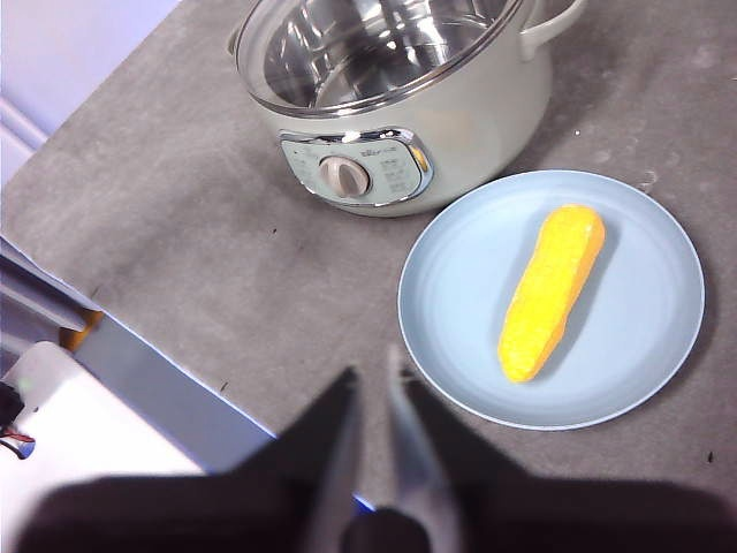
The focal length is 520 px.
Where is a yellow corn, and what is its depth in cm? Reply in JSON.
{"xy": [569, 244], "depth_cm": 35.0}
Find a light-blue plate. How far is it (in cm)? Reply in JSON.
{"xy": [638, 310], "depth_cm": 34.8}
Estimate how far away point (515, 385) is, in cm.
34.9
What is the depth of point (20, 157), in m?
1.307
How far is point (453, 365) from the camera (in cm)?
36.9
